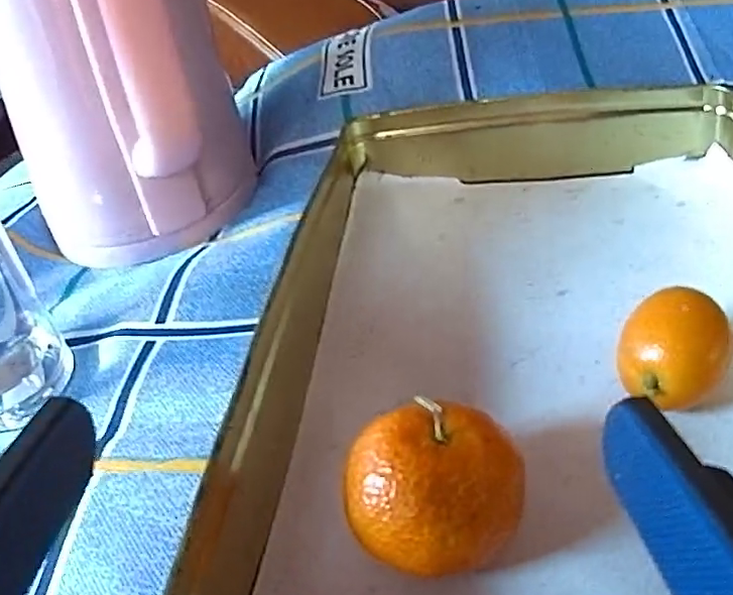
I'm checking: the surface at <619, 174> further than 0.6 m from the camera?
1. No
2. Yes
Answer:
1. No
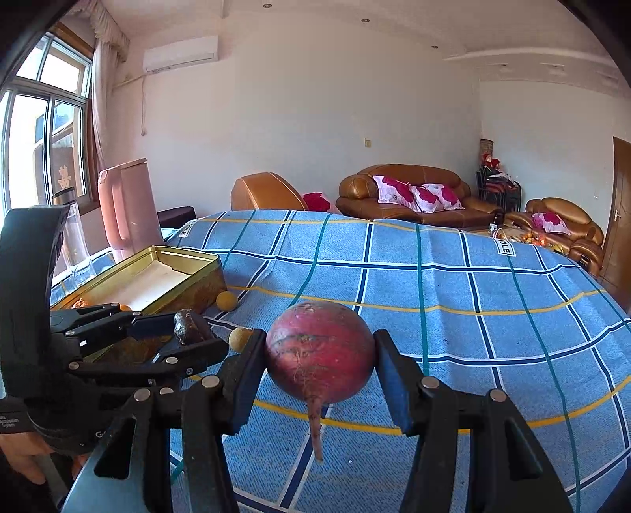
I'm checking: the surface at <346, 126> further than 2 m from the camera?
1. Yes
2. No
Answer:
1. Yes
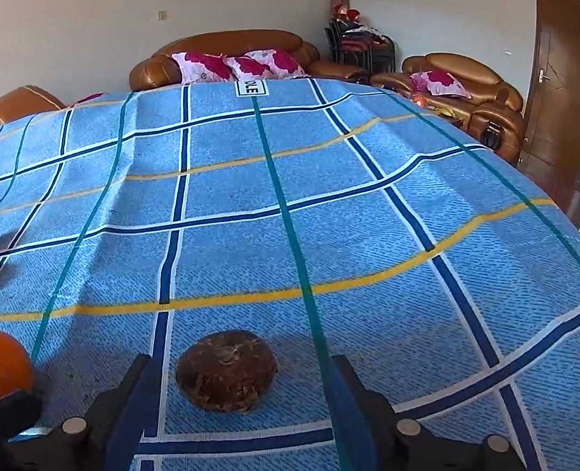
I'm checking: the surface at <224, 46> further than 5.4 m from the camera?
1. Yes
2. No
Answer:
2. No
